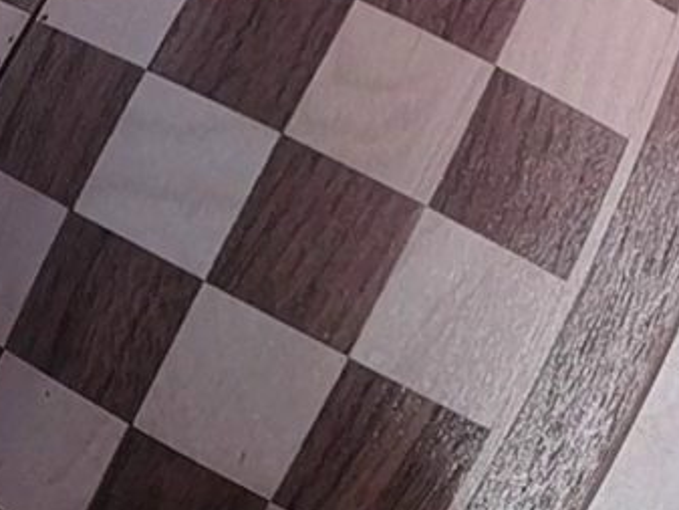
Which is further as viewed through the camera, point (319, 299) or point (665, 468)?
point (665, 468)

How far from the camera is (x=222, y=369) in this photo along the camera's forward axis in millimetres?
127

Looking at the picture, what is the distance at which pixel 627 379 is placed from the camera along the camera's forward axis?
127 millimetres

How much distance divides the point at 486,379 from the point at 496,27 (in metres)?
0.067

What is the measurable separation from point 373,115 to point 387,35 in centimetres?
1.6

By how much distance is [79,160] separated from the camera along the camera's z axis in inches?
5.12

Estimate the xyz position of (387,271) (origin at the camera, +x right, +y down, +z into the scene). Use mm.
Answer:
(9, 3, 128)

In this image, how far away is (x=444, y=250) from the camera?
0.129 meters

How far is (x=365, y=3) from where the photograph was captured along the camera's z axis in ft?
0.432

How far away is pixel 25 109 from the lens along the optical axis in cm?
13.1

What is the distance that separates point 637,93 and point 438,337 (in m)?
0.062

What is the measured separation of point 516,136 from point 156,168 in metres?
0.068

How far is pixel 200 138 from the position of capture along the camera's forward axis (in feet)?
0.427

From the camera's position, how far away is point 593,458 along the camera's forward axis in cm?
12.6

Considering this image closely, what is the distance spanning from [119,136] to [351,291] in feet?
0.173

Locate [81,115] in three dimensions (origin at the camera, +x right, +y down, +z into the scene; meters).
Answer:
(-0.050, -0.027, 0.131)

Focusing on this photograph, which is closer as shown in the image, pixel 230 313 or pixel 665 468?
pixel 230 313

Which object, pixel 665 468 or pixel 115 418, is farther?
pixel 665 468

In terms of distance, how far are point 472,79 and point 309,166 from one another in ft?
0.115

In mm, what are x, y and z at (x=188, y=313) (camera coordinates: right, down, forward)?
(-28, 11, 128)

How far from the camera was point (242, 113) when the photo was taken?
130mm
